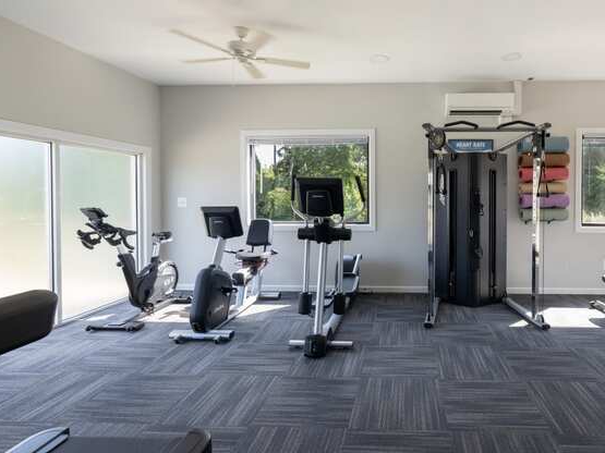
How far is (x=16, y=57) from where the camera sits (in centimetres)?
415

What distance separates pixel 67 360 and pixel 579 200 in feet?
19.0

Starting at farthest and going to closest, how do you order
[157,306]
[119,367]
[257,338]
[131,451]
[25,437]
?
[157,306] > [257,338] > [119,367] > [25,437] > [131,451]

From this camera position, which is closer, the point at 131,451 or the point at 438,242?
the point at 131,451

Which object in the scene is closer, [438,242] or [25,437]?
[25,437]

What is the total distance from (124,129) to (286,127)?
6.37 ft

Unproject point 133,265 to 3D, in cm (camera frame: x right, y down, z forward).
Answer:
(-159, 36, 462)

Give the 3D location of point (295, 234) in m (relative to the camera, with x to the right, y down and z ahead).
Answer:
(-0.08, 0.11, 6.30)

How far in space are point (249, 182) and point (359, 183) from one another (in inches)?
101

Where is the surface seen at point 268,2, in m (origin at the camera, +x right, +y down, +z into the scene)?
(-0.25, -1.69, 3.68)

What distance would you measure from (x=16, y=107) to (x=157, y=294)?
2.14m

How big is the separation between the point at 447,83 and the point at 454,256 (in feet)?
7.11

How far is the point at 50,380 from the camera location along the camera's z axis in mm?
3347

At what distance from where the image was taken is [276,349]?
13.0 feet

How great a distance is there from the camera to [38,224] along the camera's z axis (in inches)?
179

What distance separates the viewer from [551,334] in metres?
4.22

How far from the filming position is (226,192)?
6.41m

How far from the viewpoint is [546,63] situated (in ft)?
16.9

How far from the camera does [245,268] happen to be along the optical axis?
5319 mm

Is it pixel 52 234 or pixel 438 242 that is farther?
pixel 438 242

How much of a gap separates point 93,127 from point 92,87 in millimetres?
419

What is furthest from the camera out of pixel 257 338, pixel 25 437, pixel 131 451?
pixel 257 338

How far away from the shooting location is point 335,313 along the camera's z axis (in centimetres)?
433
